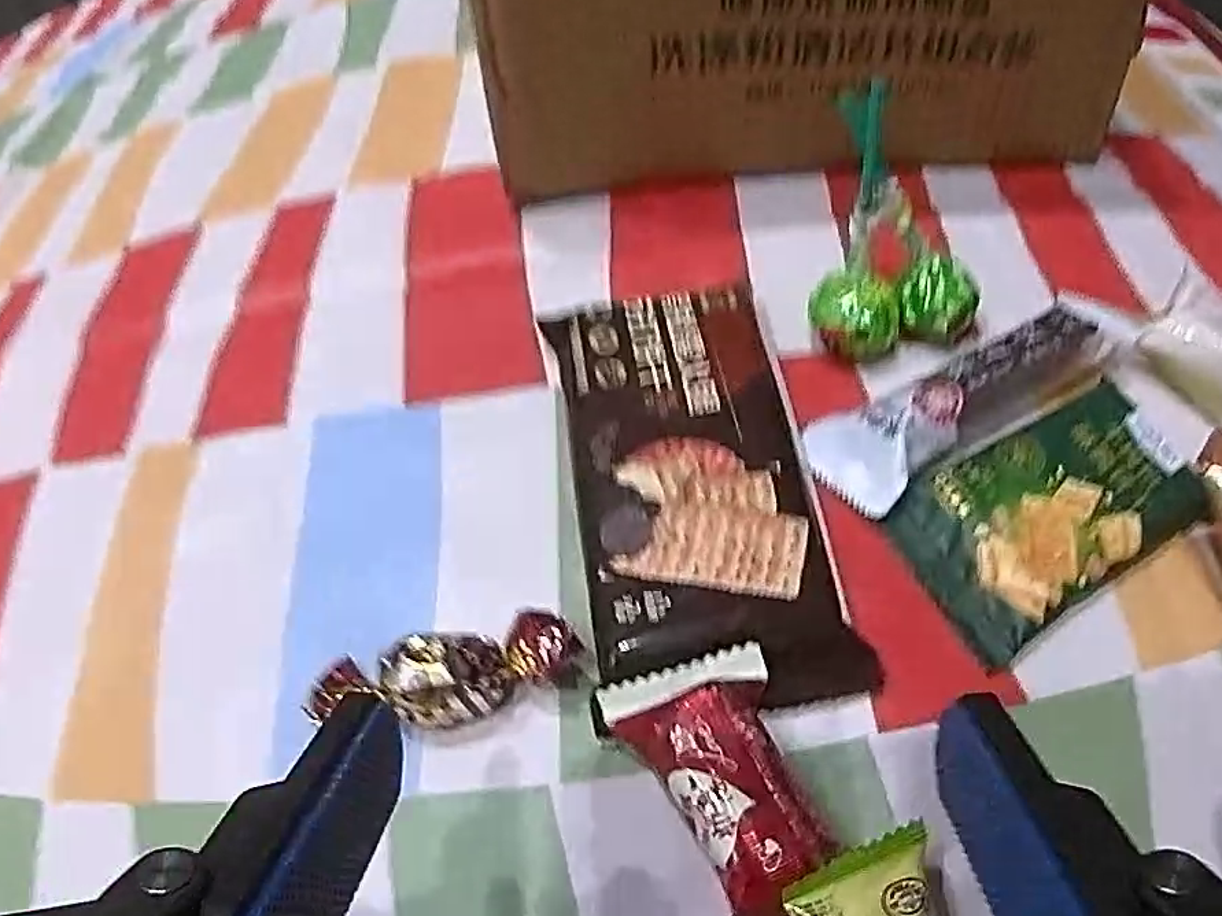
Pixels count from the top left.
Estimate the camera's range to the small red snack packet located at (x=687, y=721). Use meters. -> 0.160
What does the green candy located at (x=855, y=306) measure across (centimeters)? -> 2.6
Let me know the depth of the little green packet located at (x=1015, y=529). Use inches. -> 7.5
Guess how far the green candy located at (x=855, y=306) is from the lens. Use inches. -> 8.7
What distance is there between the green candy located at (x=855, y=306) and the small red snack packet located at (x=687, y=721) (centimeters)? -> 12.1
